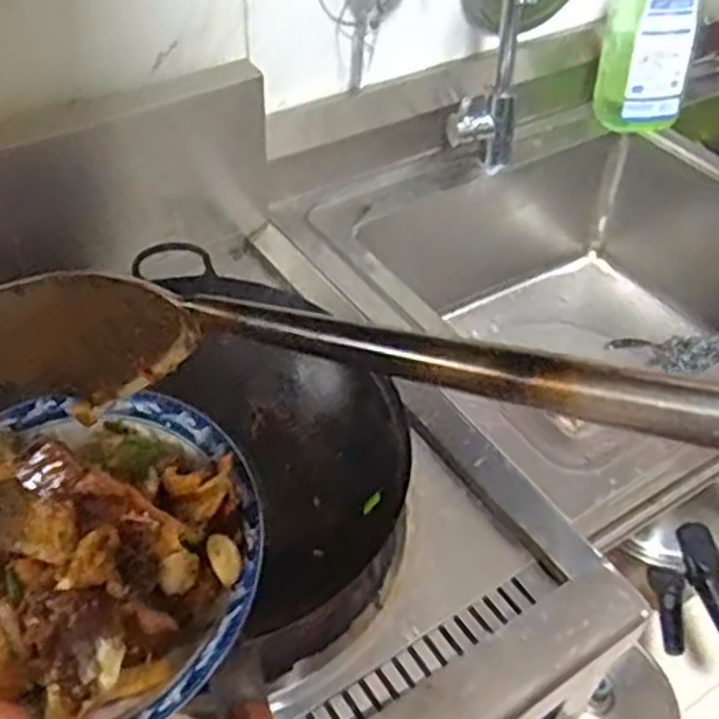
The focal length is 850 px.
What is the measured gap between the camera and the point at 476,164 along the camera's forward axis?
3.768 feet

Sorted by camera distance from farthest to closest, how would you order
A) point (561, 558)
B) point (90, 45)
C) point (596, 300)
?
point (596, 300)
point (90, 45)
point (561, 558)

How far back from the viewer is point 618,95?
1202 mm

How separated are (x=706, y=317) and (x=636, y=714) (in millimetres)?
602

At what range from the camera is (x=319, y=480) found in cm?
76.6

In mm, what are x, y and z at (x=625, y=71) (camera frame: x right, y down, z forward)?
(374, -406, 1181)

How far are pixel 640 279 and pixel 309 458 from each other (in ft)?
2.65

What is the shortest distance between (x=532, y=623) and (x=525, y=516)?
0.10m

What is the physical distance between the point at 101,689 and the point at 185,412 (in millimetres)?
161

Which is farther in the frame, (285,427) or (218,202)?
(218,202)

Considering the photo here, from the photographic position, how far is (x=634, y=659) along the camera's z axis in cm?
130.3

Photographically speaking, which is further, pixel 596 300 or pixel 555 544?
pixel 596 300

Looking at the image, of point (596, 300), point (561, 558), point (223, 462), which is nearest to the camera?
point (223, 462)

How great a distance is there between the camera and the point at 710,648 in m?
1.45

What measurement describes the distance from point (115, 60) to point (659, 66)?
0.74 metres

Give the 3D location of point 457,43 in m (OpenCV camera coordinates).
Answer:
(0.136, -0.442, 1.163)

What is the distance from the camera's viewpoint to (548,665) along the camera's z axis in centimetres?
64.9

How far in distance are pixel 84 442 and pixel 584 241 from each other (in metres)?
1.07

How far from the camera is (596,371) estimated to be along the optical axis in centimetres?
27.0

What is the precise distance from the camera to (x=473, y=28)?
1136 mm

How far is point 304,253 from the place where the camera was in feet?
3.30

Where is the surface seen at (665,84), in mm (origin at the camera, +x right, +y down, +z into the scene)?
(430, -389, 1182)
